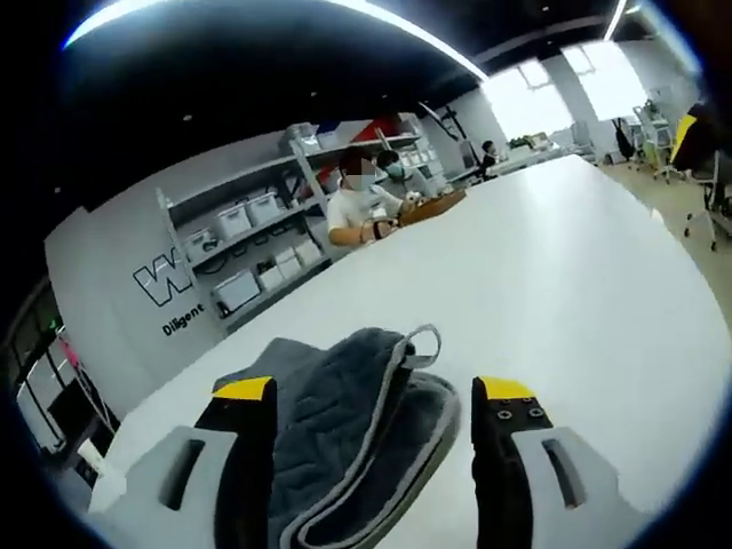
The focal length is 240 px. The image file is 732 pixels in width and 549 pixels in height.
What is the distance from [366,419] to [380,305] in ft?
0.954

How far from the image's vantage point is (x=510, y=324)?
21.0 cm

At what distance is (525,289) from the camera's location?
0.244 meters

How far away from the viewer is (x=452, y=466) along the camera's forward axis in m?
0.112

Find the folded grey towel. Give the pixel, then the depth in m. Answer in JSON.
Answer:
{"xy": [342, 428], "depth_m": 0.140}

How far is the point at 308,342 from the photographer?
42.5 centimetres

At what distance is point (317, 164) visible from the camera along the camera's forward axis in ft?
9.461

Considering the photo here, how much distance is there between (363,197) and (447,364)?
57.09 inches

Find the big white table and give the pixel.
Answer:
(595, 262)

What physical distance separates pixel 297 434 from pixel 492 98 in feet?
20.882

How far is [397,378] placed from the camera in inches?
5.74

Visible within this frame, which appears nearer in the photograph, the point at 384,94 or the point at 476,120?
the point at 384,94

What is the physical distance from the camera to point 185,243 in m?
1.652

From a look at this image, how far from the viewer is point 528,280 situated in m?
0.255

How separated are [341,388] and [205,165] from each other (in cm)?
313.7

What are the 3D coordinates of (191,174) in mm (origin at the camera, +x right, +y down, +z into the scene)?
(-2077, -1160, 2066)

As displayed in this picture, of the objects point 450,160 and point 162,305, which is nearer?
point 162,305

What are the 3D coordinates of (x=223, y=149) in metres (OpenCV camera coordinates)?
(-1.849, -1.576, 2.341)

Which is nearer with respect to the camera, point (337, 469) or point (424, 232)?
point (337, 469)
